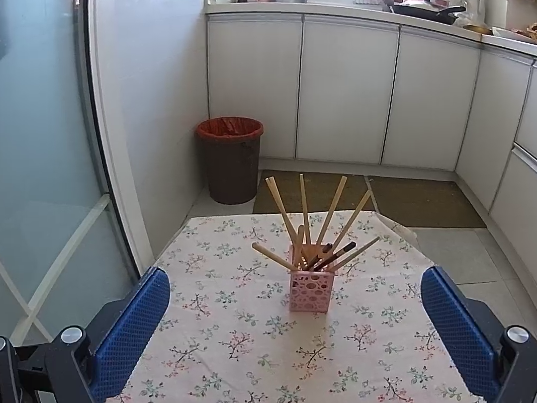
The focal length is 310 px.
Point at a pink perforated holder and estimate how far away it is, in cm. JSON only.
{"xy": [309, 288], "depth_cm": 47.9}
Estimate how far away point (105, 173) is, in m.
0.434
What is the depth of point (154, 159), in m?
0.850
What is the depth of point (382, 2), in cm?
141.1
